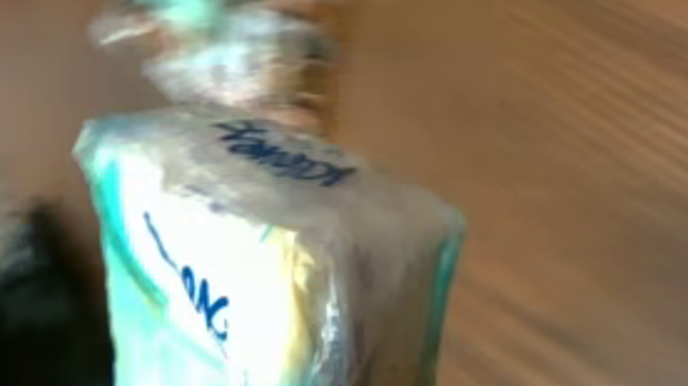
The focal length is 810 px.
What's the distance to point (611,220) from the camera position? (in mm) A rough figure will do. 233
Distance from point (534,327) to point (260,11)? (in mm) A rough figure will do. 165
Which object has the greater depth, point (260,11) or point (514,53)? point (260,11)
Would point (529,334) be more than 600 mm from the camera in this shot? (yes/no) No
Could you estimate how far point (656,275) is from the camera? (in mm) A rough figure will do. 222
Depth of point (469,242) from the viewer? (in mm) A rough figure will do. 276
